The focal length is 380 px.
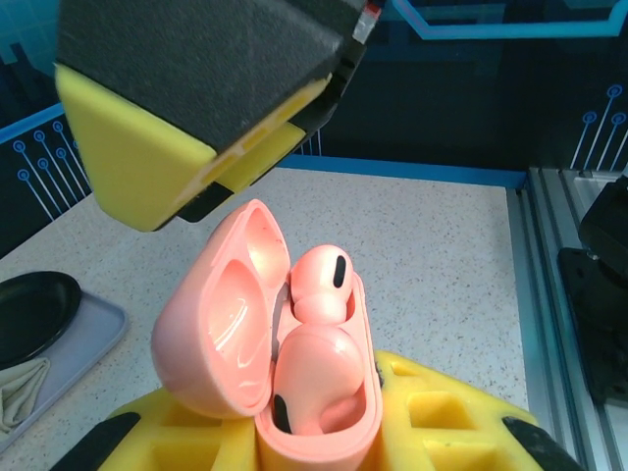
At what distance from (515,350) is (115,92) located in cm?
40.2

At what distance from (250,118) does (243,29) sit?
0.02 metres

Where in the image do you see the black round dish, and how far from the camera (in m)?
(34, 314), 0.446 m

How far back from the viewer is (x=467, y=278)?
448mm

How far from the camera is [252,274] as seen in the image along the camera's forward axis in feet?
0.25

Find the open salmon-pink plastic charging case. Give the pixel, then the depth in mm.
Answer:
[330,449], 54 mm

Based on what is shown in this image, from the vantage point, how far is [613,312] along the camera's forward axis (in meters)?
0.35

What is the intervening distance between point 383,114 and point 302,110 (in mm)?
534

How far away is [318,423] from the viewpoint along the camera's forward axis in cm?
5.9

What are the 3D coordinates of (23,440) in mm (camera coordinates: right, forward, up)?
(-264, 344, -186)

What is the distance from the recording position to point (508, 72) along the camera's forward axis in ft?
1.81

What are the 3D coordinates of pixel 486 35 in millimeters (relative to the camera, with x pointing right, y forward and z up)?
(243, 533, 281)

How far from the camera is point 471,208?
553 mm

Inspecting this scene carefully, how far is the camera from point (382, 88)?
0.62m

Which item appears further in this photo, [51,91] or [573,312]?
[51,91]

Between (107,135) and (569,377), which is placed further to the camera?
(569,377)

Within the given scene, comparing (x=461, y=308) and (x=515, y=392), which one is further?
(x=461, y=308)

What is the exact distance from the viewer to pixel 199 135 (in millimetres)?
75

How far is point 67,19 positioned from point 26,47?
67.0 centimetres
